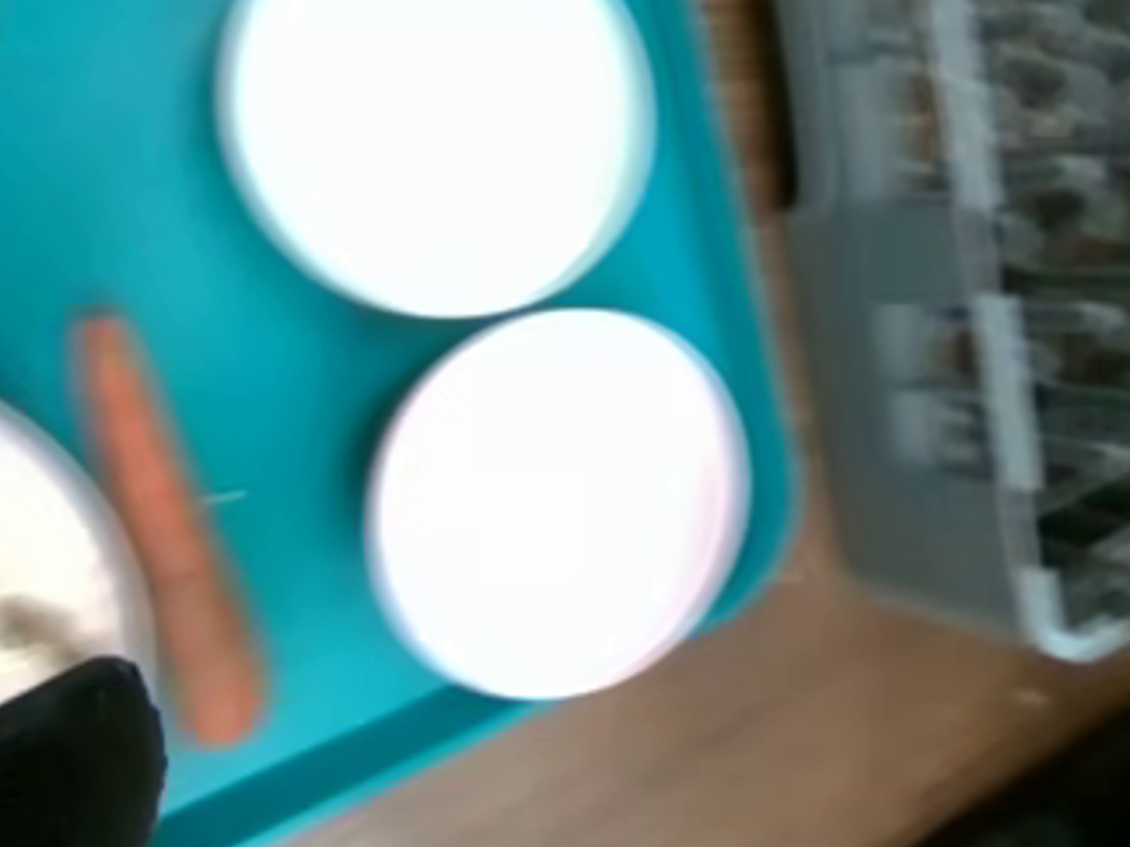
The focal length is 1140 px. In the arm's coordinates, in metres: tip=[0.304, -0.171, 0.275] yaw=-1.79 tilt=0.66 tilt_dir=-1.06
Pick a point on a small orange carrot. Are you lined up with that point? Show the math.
Small orange carrot: pixel (134, 442)
Spot straight below the gripper: (230, 399)
Error right in the picture ≈ -0.028 m
Error up in the picture ≈ -0.009 m
Picture right, in the arm's axes = (cos(yaw), sin(yaw)) = (cos(-1.79), sin(-1.79)) = (-0.217, -0.976)
Picture up, in the arm's axes = (-sin(yaw), cos(yaw)) = (0.976, -0.217)
Move = error right × picture right + error up × picture up = -0.028 × (-0.217, -0.976) + (-0.009) × (0.976, -0.217) = (-0.003, 0.029) m
New position = tip + move = (0.304, -0.171) + (-0.003, 0.029) = (0.301, -0.142) m
Length of the move = √((-0.003)² + 0.029²) = 0.029 m
Lined up (within 0.02 m)? 0.029 ≥ 0.02, so no
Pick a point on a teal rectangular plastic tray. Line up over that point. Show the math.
Teal rectangular plastic tray: pixel (43, 201)
Spot straight below the gripper: (230, 399)
Error right in the picture ≈ -0.049 m
Error up in the picture ≈ 0.058 m
Picture right, in the arm's axes = (cos(yaw), sin(yaw)) = (cos(-1.79), sin(-1.79)) = (-0.217, -0.976)
Picture up, in the arm's axes = (-sin(yaw), cos(yaw)) = (0.976, -0.217)
Move = error right × picture right + error up × picture up = -0.049 × (-0.217, -0.976) + 0.058 × (0.976, -0.217) = (0.067, 0.035) m
New position = tip + move = (0.304, -0.171) + (0.067, 0.035) = (0.371, -0.136) m
Length of the move = √(0.067² + 0.035²) = 0.076 m
Lined up to begin with (within 0.02 m)? 0.076 ≥ 0.02, so no
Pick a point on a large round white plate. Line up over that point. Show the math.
Large round white plate: pixel (432, 78)
Spot straight below the gripper: (230, 399)
Error right in the picture ≈ 0.050 m
Error up in the picture ≈ 0.095 m
Picture right, in the arm's axes = (cos(yaw), sin(yaw)) = (cos(-1.79), sin(-1.79)) = (-0.217, -0.976)
Picture up, in the arm's axes = (-sin(yaw), cos(yaw)) = (0.976, -0.217)
Move = error right × picture right + error up × picture up = 0.050 × (-0.217, -0.976) + 0.095 × (0.976, -0.217) = (0.082, -0.069) m
New position = tip + move = (0.304, -0.171) + (0.082, -0.069) = (0.386, -0.240) m
Length of the move = √(0.082² + (-0.069)²) = 0.107 m
Lined up to begin with (within 0.02 m)? 0.107 ≥ 0.02, so no
